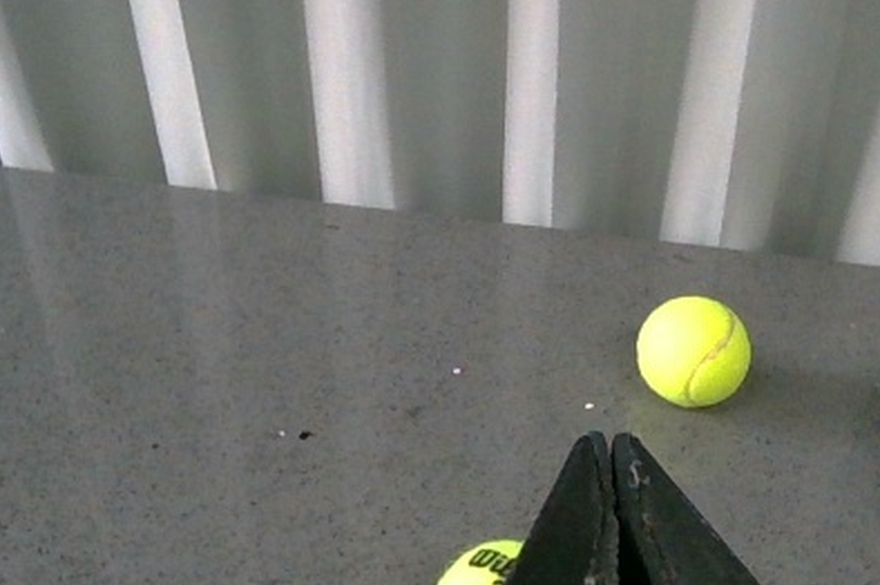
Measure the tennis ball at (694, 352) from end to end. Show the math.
True size ~ 6.6 cm
Endpoints: (637, 352), (751, 352)
Size in the image = 751 - 637 = 114 px
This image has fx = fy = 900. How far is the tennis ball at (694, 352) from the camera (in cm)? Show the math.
Depth = focal length * true size / size in the image = 900 * 6.6 / 114 = 52.1 cm
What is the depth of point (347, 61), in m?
0.685
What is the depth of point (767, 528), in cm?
46.1
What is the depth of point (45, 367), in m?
0.550
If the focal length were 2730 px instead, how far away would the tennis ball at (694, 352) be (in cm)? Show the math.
Depth = focal length * true size / size in the image = 2730 * 6.6 / 114 = 158.1 cm
